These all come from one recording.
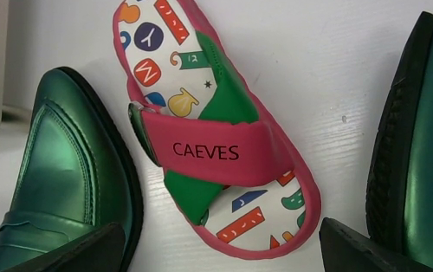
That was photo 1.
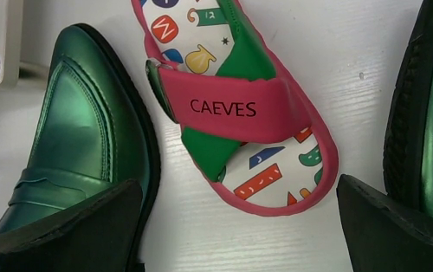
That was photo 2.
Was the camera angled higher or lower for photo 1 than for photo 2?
higher
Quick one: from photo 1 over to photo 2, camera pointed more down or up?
down
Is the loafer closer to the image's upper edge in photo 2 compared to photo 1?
yes
